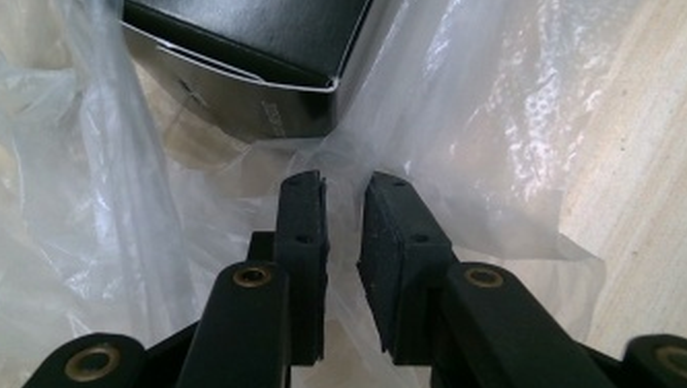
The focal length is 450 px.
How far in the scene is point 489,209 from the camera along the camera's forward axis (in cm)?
10.6

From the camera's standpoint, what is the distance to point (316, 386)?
0.100 meters

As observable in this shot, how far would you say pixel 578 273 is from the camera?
4.45 inches

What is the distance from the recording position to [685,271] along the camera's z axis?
0.381 feet

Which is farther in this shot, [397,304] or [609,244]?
[609,244]

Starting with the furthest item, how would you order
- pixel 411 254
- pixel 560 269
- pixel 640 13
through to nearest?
pixel 640 13 → pixel 560 269 → pixel 411 254

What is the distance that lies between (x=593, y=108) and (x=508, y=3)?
37 mm

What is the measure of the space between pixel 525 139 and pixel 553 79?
0.016 metres

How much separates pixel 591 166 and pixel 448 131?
42 millimetres

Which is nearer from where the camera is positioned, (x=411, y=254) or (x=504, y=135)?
(x=411, y=254)

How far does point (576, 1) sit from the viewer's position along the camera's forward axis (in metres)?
0.114

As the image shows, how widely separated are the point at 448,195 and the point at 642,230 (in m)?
0.053

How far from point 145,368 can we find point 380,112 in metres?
0.073

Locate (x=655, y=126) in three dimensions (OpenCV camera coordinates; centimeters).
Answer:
(8.0, -1.7, 12.2)

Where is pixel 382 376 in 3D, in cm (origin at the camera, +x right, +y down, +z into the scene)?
(0.9, 4.1, 9.9)

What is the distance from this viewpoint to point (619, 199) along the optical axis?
0.119 m

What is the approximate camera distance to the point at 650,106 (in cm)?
12.3

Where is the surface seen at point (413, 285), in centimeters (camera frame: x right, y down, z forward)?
(1.2, 1.6, 8.0)

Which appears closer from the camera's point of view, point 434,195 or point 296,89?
point 296,89

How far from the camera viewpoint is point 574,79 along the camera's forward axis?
11.4cm

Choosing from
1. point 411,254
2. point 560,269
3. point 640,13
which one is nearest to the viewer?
point 411,254

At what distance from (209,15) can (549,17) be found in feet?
0.257

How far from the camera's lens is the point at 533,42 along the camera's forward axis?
0.109m
